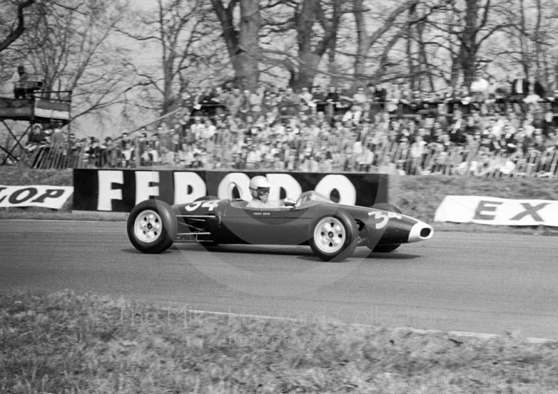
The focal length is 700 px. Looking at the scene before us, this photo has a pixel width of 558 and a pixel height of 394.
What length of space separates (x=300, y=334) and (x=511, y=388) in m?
1.50

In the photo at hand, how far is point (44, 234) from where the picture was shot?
11727 millimetres

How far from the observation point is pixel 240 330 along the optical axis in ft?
15.7

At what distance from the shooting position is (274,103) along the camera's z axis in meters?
15.4

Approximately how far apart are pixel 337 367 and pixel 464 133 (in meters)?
11.1

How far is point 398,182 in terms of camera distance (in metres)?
13.9

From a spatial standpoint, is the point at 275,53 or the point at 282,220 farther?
the point at 275,53

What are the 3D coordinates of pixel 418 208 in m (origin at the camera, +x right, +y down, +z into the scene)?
(2.75, 0.22, 13.81)

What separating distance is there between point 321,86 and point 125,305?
1073cm

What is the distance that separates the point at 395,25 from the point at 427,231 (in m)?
11.0

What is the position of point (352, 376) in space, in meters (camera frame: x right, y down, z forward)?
(0.40, 0.97, 3.79)

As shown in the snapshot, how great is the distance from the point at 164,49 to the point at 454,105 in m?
11.4

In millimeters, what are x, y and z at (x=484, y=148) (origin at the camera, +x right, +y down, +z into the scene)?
(4130, -968, 14031)

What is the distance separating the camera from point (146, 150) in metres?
16.7

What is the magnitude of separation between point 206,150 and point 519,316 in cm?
1107

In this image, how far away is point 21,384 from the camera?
3.79m

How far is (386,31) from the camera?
1783cm

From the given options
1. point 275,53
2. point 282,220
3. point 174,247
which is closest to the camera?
point 282,220

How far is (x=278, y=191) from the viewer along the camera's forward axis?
550 inches

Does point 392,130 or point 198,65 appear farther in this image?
point 198,65

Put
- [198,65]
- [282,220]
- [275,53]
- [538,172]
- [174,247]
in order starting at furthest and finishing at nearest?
[198,65] → [275,53] → [538,172] → [174,247] → [282,220]

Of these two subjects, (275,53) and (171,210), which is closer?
(171,210)

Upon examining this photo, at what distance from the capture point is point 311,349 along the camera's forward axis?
169 inches
